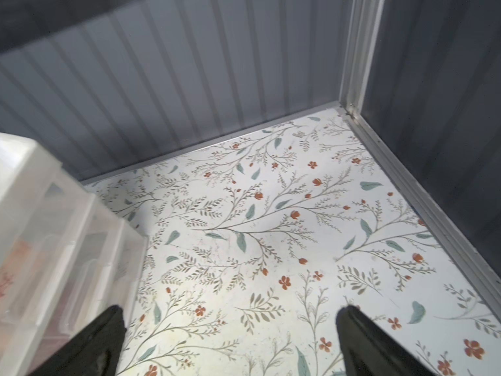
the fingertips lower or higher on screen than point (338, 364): Higher
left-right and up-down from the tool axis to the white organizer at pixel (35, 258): Left 21.3 centimetres, then down 7.5 centimetres
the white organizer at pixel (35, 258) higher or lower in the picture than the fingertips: Higher
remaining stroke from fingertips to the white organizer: 11.6 centimetres
